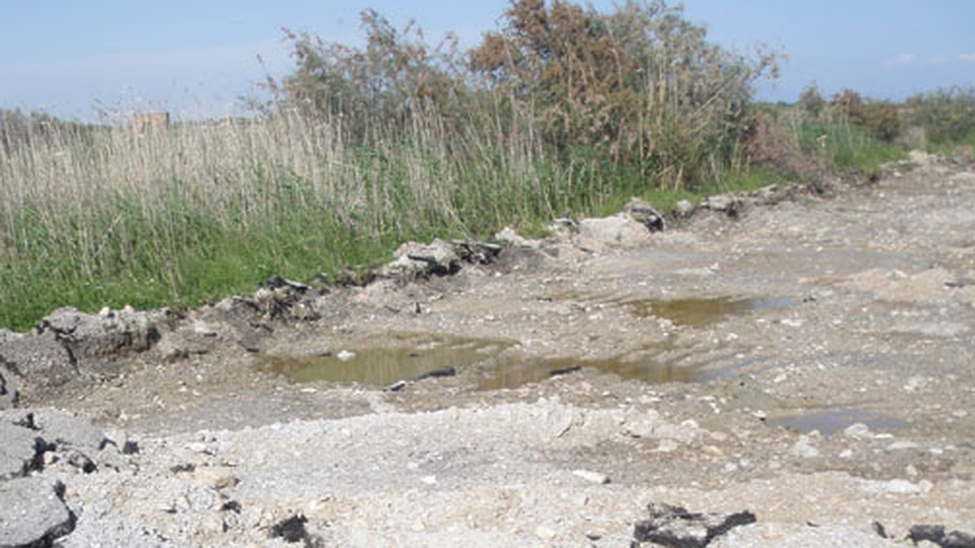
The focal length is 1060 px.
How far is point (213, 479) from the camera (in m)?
4.691
